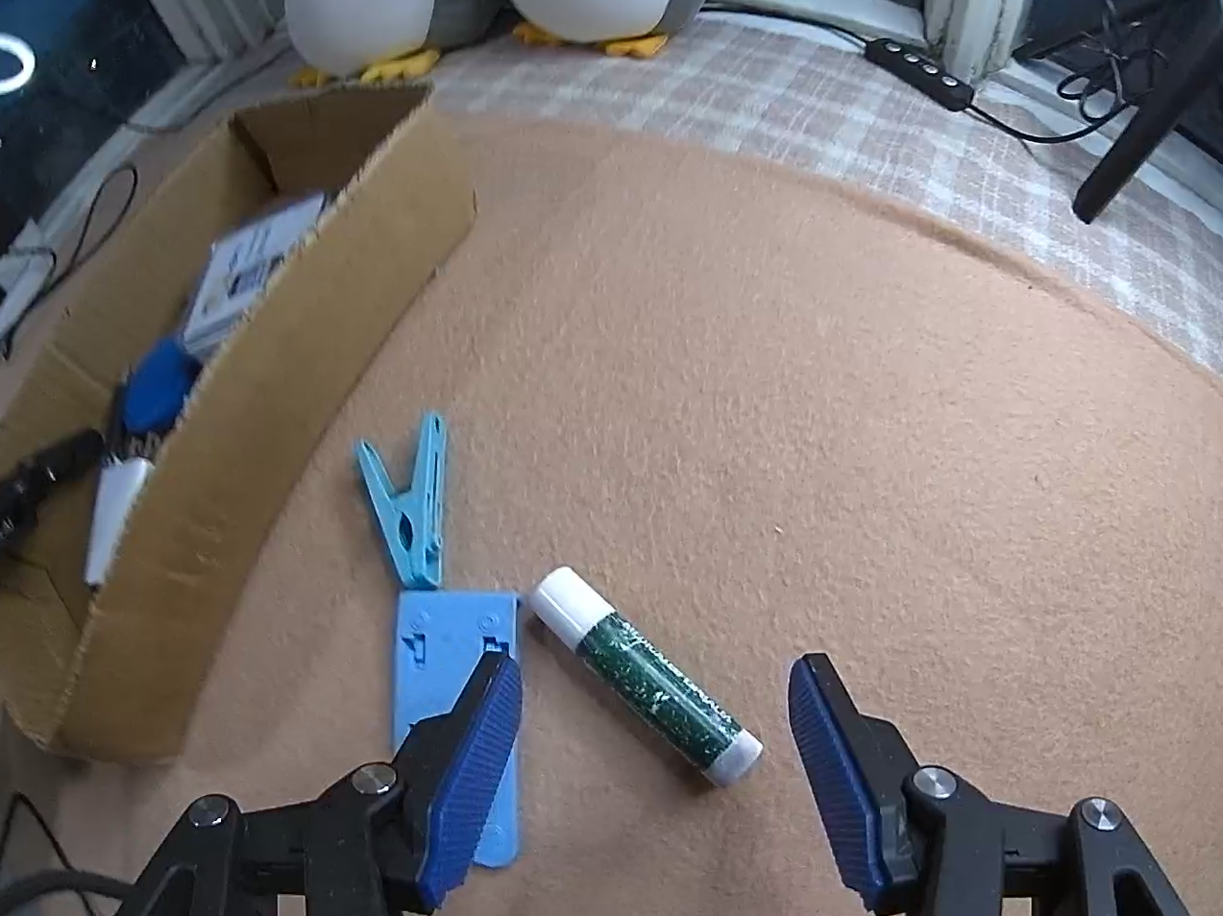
**Question:** If the blue clothespin at (404,507) and the green glue stick at (649,676) traded places, would the green glue stick at (649,676) then be on the right or left of the blue clothespin at (404,507) in the photo?
**Answer:** Left

**Question:** To guide a person at the camera from the blue clothespin at (404,507) to the green glue stick at (649,676), do I say go right or left?
**Answer:** Right

**Question:** If the image were flipped top to bottom before planning, on which side, right or left, would the box at (264,431) appear?
**Answer:** Left

**Question:** Which side edge of the image is the box at (264,431) close to, right or left?
**Answer:** Left

